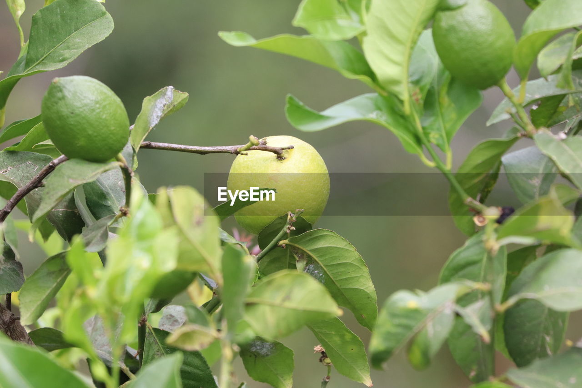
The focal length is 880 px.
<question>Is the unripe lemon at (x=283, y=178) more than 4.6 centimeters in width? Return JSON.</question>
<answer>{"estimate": true}</answer>
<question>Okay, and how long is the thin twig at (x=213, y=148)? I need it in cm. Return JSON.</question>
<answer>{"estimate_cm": 9.2}</answer>
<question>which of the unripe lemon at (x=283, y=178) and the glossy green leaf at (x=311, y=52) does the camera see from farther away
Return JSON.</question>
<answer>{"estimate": "unripe lemon"}</answer>
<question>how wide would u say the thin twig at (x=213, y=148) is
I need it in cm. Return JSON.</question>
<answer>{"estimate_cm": 0.4}</answer>
